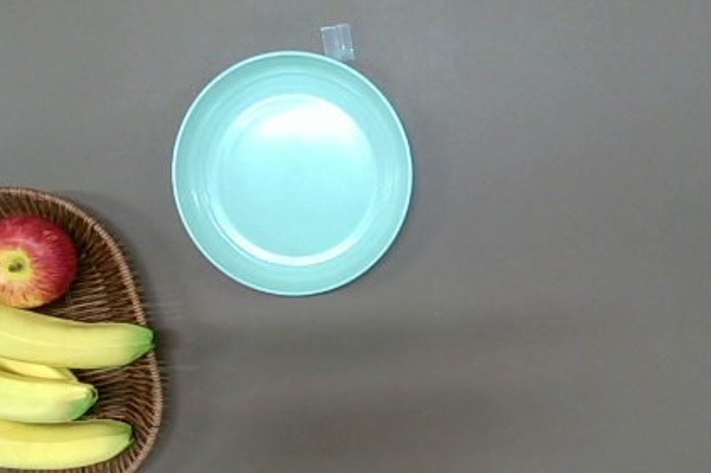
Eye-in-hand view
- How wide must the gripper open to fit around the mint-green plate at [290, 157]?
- ~19.7 cm
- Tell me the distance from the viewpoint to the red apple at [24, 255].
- ~50.8 cm
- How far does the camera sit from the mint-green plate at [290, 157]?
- ~54.8 cm
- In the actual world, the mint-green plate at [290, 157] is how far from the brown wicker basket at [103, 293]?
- ~20.1 cm
